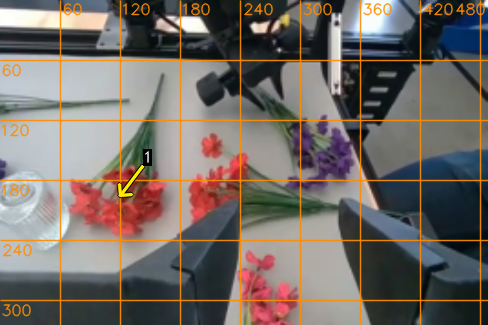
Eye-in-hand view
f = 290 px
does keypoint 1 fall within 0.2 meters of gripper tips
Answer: No.
